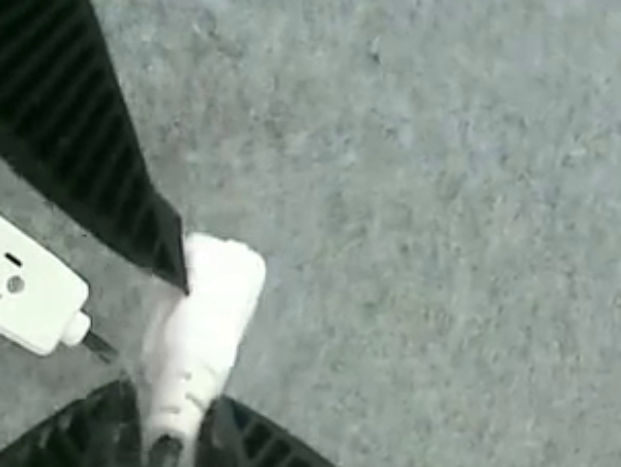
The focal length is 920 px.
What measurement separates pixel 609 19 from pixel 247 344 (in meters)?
0.235

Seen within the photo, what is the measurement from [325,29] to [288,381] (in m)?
0.137

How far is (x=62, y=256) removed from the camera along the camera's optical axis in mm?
308

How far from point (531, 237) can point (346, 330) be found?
109 millimetres

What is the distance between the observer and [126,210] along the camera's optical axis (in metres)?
0.119

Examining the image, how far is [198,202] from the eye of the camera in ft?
1.096

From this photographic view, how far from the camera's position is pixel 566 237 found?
446 millimetres

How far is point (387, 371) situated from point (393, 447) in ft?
0.111

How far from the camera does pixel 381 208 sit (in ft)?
1.253

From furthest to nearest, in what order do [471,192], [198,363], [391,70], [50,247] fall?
[471,192] → [391,70] → [50,247] → [198,363]

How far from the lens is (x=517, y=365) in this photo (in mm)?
435

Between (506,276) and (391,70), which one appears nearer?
(391,70)

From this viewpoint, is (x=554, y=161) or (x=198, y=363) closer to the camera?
(x=198, y=363)

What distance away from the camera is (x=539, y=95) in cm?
42.7

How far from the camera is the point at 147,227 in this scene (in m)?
0.122

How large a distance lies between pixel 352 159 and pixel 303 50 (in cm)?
4.8

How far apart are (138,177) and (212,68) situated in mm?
222

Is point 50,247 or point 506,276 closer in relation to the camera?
point 50,247

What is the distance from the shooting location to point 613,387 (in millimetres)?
475

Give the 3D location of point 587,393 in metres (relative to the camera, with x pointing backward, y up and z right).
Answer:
(-0.464, -0.079, 0.135)

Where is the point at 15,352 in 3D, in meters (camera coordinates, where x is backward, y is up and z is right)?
(-0.300, -0.040, -0.098)

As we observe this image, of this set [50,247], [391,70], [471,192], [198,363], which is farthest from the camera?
[471,192]

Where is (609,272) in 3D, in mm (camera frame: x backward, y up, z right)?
(-466, -19, 145)
